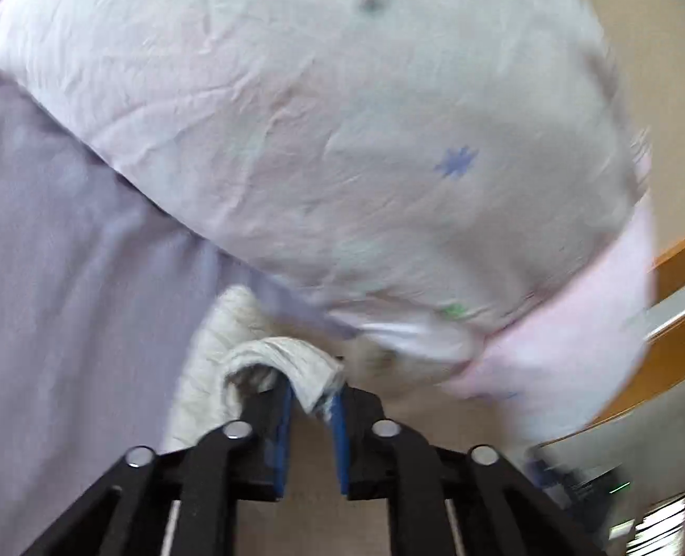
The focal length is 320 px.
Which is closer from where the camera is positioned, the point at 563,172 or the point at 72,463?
the point at 72,463

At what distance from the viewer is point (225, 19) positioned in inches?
3.39

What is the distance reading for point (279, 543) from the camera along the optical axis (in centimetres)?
11.3

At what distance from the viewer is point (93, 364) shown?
0.090m

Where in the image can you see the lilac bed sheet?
[27, 262]

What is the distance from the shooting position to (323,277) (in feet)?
0.534

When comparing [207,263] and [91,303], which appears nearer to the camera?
[91,303]

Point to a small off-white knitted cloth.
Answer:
(221, 361)

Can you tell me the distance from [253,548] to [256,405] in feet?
0.285

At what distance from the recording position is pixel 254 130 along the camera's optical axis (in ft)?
0.379

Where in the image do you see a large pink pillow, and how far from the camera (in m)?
(316,130), 0.121 m

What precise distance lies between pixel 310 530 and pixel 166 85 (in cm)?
21.7

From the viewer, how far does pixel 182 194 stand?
12.8 centimetres

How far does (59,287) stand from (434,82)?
17.3 centimetres

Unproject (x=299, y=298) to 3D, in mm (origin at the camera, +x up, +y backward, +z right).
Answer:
(-12, -190, -25)

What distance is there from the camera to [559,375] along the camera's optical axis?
1.019ft

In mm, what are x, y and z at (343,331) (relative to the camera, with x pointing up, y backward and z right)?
(-36, -215, 1)

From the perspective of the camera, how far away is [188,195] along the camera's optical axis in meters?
0.129

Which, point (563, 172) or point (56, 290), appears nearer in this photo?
point (56, 290)

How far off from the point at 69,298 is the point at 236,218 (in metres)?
0.080
